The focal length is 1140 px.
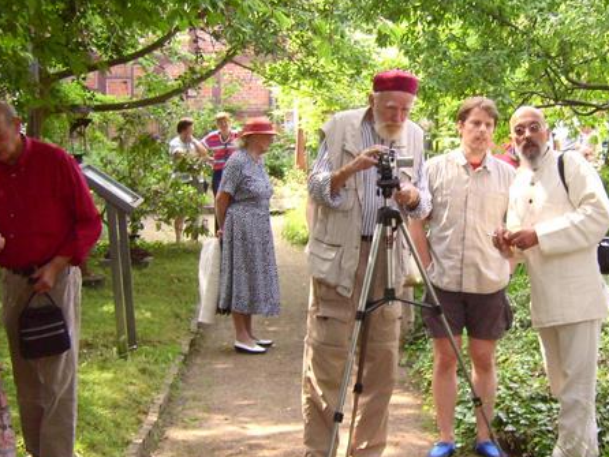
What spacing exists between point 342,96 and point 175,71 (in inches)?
232

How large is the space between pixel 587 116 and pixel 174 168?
17.8 ft

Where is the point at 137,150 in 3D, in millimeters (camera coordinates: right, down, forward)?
(-2051, -956, 14160)

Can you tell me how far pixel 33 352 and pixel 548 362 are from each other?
2638mm

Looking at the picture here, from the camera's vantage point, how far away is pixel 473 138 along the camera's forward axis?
20.5 ft

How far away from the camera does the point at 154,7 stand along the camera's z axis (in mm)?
5583

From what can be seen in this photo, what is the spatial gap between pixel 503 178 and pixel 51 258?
2500 millimetres

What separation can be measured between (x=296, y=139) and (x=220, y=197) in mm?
14572

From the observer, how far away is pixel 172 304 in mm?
11802

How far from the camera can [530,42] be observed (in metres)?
11.3

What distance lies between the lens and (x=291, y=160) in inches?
1030

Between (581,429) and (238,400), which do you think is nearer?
(581,429)

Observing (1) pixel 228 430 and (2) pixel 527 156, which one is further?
(1) pixel 228 430

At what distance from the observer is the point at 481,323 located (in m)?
6.28

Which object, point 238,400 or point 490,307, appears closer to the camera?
point 490,307

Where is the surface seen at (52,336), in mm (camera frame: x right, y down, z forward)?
(-1221, 524, 5617)

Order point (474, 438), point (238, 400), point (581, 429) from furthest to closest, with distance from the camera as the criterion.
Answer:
point (238, 400)
point (474, 438)
point (581, 429)

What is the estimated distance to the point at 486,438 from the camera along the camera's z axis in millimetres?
6536

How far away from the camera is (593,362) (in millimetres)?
5796

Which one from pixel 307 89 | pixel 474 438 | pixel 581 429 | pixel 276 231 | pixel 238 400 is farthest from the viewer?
pixel 276 231

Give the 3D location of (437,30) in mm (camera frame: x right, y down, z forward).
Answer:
(1366, -2032, 11687)

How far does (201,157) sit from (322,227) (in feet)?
32.1

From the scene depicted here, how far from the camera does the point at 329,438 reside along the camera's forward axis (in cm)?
595
